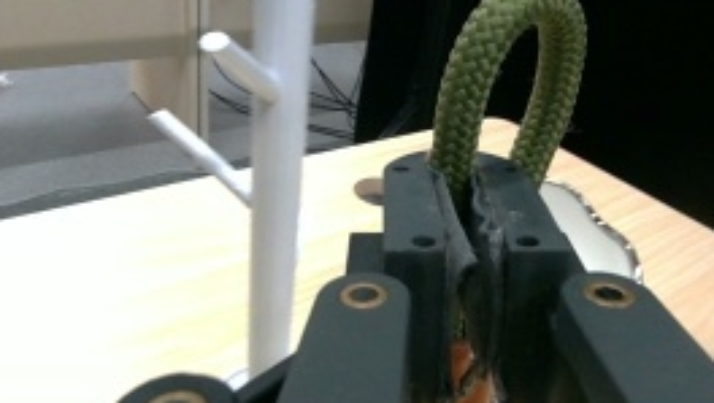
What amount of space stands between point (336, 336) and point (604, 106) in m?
1.301

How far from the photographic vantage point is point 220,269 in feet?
1.371

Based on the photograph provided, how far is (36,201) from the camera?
1.591 m

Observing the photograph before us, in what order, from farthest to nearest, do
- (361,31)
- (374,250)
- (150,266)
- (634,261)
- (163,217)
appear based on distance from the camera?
(361,31) → (163,217) → (150,266) → (634,261) → (374,250)

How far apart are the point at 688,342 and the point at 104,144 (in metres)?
2.010

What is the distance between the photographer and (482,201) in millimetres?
96

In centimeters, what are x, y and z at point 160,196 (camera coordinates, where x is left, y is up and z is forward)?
(15.8, 0.5, 49.0)

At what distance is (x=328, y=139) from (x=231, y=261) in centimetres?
156.9

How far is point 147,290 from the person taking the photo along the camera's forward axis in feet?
1.291

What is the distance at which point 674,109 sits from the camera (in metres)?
1.108

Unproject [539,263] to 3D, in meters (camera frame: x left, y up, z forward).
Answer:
(-0.025, -0.008, 0.078)

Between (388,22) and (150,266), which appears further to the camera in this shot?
(388,22)

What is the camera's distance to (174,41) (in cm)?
165.5

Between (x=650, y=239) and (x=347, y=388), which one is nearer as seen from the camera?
(x=347, y=388)

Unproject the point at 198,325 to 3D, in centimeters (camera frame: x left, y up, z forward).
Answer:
(9.5, -7.5, 37.2)

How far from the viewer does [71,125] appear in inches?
77.31

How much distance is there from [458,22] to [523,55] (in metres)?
0.190

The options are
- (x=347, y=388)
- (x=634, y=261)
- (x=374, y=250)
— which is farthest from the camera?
(x=634, y=261)

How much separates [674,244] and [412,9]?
42.61 inches

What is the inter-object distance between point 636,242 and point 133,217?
41.8 cm

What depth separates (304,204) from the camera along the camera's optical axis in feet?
1.645

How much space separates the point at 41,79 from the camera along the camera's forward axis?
7.366ft

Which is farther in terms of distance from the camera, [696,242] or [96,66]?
[96,66]
